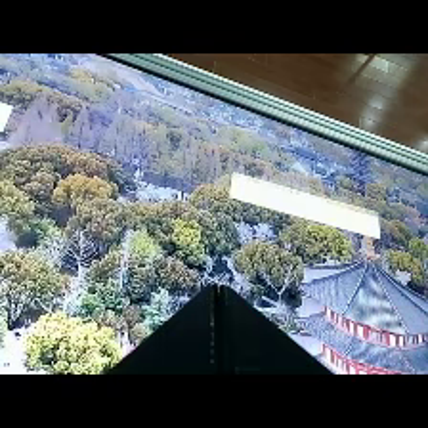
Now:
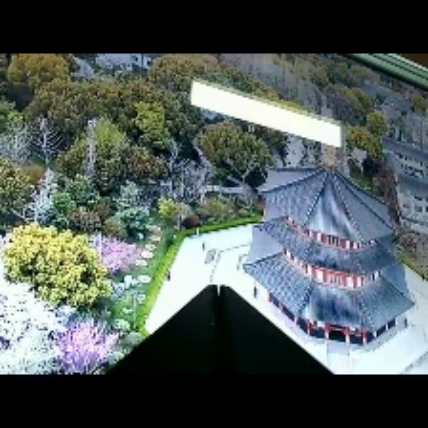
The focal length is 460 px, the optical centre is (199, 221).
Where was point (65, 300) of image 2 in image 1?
hidden
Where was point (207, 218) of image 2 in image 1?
hidden
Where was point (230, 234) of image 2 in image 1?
hidden
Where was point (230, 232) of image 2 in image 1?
hidden
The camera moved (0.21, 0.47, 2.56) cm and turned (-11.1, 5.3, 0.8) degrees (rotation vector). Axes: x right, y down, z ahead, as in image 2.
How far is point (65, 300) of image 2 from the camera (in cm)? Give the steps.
Same point in image 1: hidden, so can't triangulate
Depth ~ 54.7 cm
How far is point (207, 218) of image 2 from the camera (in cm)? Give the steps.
Same point in image 1: hidden, so can't triangulate
Depth ~ 67.0 cm
